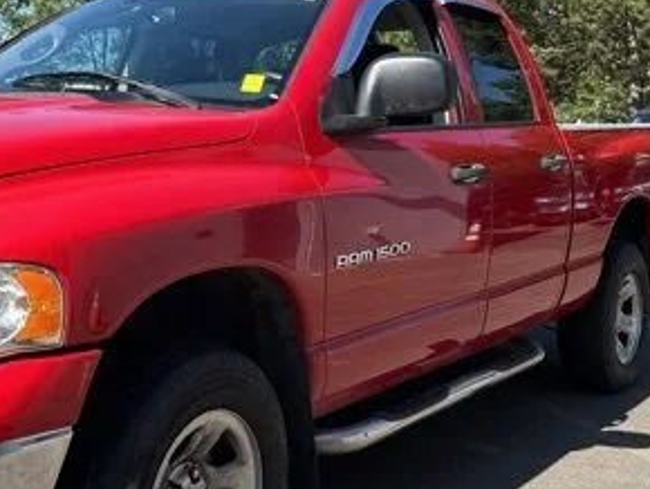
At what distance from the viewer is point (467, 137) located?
4.39 metres

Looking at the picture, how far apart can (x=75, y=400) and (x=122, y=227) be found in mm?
416

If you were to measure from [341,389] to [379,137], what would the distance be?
0.82 metres

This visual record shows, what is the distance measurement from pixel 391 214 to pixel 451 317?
708mm

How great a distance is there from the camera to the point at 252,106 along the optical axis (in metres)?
3.45

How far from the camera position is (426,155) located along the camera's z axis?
4.01 metres

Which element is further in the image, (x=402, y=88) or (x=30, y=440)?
(x=402, y=88)

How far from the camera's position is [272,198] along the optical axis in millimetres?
3173

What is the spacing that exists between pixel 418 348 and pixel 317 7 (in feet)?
4.05

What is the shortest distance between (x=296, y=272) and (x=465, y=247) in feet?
3.73

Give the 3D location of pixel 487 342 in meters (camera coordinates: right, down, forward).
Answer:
(0.65, 0.39, 4.76)

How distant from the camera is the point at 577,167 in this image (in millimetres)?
5378

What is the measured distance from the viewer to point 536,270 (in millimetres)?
4993

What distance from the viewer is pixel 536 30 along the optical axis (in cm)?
3127

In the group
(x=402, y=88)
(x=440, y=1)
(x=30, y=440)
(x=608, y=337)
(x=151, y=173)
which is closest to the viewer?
(x=30, y=440)

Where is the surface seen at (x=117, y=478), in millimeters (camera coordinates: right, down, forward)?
(-489, 552, 2688)

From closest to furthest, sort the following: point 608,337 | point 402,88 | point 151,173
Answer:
point 151,173 → point 402,88 → point 608,337

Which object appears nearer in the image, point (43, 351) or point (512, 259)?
point (43, 351)

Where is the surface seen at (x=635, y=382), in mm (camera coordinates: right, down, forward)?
(1705, 758, 6646)

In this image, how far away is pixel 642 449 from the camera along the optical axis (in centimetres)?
535

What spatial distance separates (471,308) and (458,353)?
0.20 metres

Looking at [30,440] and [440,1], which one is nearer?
[30,440]

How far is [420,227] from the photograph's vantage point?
3906 millimetres
